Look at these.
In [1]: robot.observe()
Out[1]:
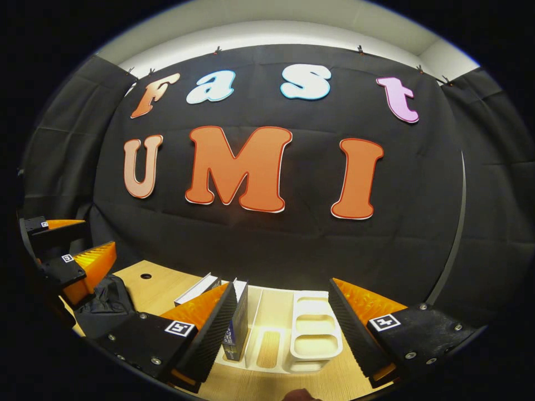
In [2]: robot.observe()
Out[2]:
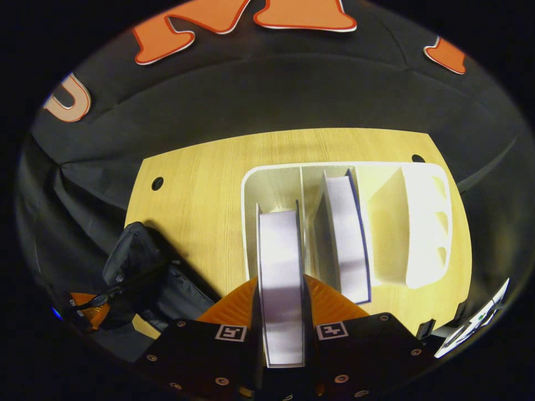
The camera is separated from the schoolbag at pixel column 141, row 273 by 0.323 metres.
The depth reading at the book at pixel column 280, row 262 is 0.123 metres.
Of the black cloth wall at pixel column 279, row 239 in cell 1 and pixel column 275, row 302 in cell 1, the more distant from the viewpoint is the black cloth wall at pixel column 279, row 239 in cell 1.
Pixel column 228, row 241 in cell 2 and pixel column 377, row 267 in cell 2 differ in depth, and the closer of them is pixel column 377, row 267 in cell 2.
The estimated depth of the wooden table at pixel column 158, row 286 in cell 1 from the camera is 0.541 metres.
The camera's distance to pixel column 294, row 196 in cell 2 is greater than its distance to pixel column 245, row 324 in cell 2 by 0.260 metres.
